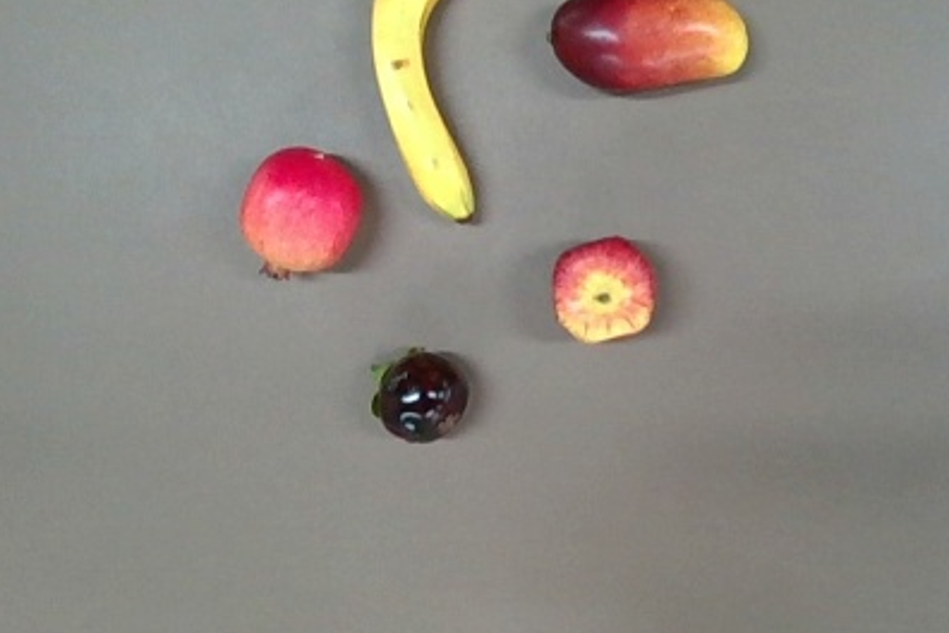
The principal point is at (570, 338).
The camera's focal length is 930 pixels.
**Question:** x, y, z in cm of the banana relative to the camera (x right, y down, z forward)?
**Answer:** (-9.6, -17.2, 59.2)

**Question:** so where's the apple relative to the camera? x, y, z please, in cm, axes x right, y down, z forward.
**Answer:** (2.1, -2.9, 57.5)

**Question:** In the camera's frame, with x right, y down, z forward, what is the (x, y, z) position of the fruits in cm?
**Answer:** (-9.7, 4.0, 60.9)

